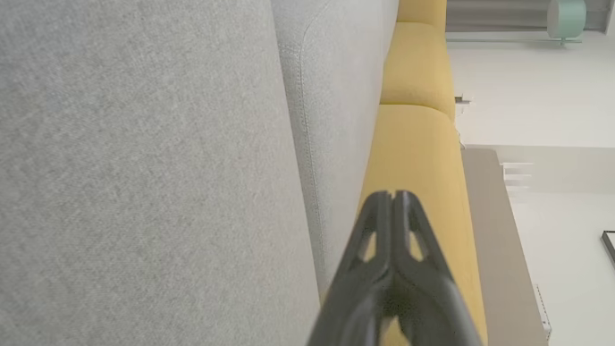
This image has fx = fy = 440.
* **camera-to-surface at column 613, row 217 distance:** 183 centimeters.
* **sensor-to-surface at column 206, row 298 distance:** 26 centimeters.
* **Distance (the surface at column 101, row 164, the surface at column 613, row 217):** 225 centimeters.
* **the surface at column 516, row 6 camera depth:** 344 centimeters.
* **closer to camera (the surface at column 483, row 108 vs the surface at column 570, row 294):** The surface at column 570, row 294.
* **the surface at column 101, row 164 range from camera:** 18 centimeters.
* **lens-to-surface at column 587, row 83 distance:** 253 centimeters.
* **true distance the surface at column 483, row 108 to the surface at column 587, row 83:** 83 centimeters.
